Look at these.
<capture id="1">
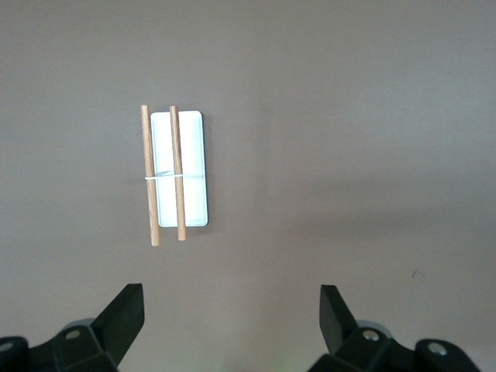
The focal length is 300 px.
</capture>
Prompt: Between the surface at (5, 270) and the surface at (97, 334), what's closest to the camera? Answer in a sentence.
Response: Looking at the surface at (5, 270) and the surface at (97, 334), the camera sits closer to the surface at (97, 334).

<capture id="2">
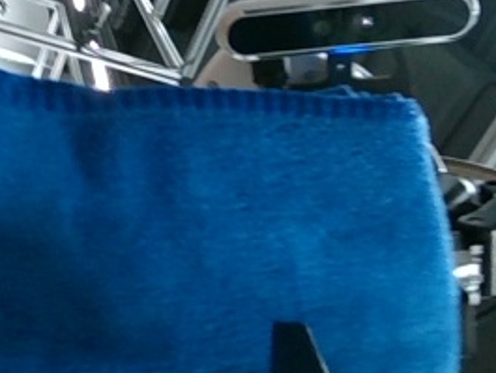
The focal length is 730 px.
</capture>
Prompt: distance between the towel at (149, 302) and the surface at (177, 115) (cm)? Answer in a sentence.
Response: The towel at (149, 302) and the surface at (177, 115) sit about 4 cm from each other.

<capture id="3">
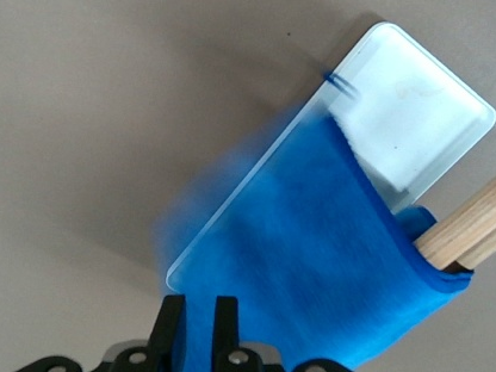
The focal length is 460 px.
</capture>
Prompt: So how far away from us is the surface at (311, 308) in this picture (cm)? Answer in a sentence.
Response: The camera is separated from the surface at (311, 308) by 23 cm.

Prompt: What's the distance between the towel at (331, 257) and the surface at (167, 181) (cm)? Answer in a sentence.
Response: The estimated distance from the surface at (167, 181) to the towel at (331, 257) is 14 cm.

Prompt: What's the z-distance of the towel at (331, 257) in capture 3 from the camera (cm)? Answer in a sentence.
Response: The towel at (331, 257) in capture 3 has a depth from the camera of 23 cm.

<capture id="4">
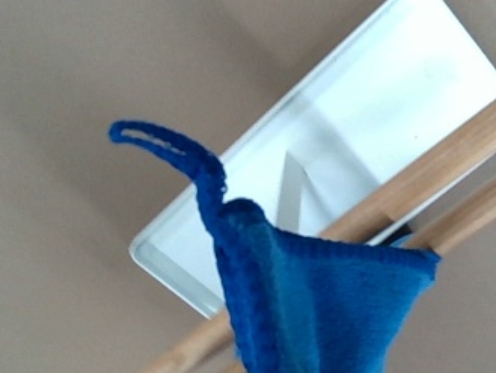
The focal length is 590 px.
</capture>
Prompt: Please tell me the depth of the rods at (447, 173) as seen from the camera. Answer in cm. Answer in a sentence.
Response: From where the picture was taken, the rods at (447, 173) are about 21 cm away.

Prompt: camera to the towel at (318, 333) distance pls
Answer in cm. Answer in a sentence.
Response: Seen from the camera, the towel at (318, 333) lies at a depth of 17 cm.

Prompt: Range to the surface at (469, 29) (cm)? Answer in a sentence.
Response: From the lens, the surface at (469, 29) is about 31 cm away.

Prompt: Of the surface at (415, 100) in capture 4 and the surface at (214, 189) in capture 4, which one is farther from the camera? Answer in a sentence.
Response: Comparing the surface at (415, 100) in capture 4 and the surface at (214, 189) in capture 4, the more distant object is the surface at (415, 100) in capture 4.

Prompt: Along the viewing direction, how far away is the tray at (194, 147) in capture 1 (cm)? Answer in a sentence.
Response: By my estimate, the tray at (194, 147) in capture 1 is 63 cm from the camera.

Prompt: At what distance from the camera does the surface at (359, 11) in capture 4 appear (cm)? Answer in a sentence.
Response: The depth of the surface at (359, 11) in capture 4 is 32 cm.

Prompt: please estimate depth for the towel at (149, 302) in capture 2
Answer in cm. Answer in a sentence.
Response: The towel at (149, 302) in capture 2 appears at a camera distance of 15 cm.

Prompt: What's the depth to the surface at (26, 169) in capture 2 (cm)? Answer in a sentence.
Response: The distance between the camera and the surface at (26, 169) in capture 2 comes out to 14 cm.

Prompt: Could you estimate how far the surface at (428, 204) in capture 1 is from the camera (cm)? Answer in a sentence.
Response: From where the picture was taken, the surface at (428, 204) in capture 1 is about 63 cm away.

